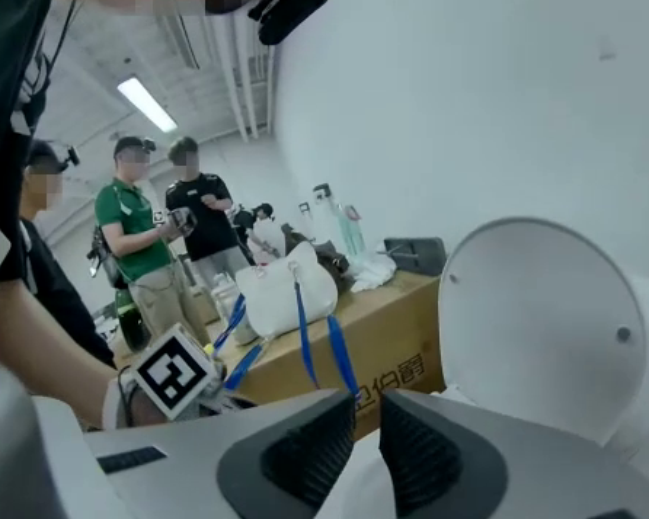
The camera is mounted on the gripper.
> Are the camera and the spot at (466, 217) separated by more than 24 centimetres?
yep
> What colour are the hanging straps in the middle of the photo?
Blue
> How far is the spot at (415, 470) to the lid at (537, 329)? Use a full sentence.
distance from the spot at (415, 470) to the lid at (537, 329) is roughly 29.5 centimetres
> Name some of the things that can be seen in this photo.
People, a handbag, bottles, a cardboard box, a ceiling light
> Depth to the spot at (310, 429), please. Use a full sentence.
The distance between the lens and the spot at (310, 429) is 6.9 centimetres.
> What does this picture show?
A close-up view past a gripper's dark ridged jaws into a white-walled room, with several people standing in the background.
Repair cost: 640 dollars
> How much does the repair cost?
The repair costs 640 dollars.
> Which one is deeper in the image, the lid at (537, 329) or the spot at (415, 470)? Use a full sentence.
Measured from the camera, the farther of the spot at (415, 470) and the lid at (537, 329) is the lid at (537, 329).
